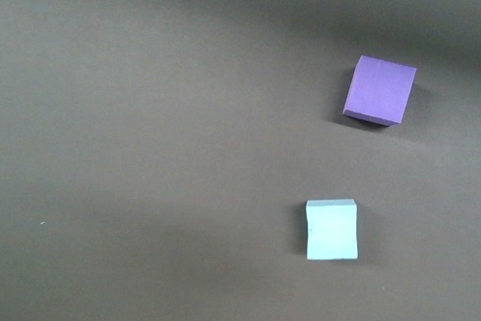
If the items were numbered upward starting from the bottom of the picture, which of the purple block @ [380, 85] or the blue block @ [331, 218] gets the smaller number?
The blue block.
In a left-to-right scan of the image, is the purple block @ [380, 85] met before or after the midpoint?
After.
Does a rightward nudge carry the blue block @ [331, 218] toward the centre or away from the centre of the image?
Away from the centre.
